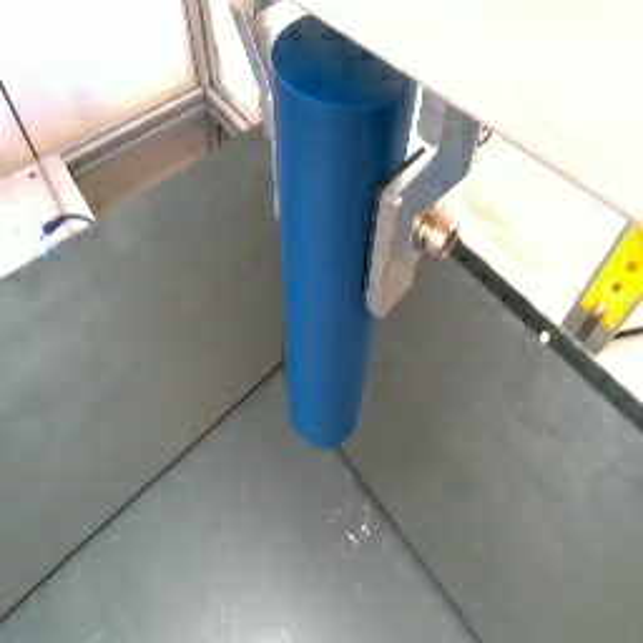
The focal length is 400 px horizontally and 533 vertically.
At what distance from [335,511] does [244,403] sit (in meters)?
0.146

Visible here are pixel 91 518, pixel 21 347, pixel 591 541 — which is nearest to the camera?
pixel 591 541

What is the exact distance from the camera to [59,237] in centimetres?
52.6

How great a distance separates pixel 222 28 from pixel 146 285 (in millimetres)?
507

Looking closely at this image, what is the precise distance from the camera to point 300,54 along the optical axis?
0.360ft

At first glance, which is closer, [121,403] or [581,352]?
[581,352]

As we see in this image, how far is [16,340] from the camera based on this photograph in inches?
14.12

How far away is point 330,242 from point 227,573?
1.151 ft

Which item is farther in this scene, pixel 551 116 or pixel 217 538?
pixel 217 538

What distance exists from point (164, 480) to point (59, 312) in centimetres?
17.2

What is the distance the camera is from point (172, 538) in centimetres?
40.9

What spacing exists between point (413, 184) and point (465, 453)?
1.020ft

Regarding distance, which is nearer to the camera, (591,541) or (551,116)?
(551,116)

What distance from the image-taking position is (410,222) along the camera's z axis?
4.72 inches

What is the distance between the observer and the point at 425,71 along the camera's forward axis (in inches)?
2.91

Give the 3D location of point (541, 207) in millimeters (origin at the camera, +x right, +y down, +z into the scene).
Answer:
(272, -105, 467)

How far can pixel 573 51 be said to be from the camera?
2.48 inches

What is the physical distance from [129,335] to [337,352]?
0.315 m

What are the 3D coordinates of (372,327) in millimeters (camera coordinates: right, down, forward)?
(25, 1, 169)

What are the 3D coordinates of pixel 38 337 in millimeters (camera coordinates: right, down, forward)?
(-259, 9, 367)

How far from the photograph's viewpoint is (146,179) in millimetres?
870

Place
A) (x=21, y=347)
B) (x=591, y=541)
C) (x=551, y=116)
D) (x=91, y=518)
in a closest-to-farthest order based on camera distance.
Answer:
(x=551, y=116) → (x=591, y=541) → (x=21, y=347) → (x=91, y=518)

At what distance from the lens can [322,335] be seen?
0.157 metres
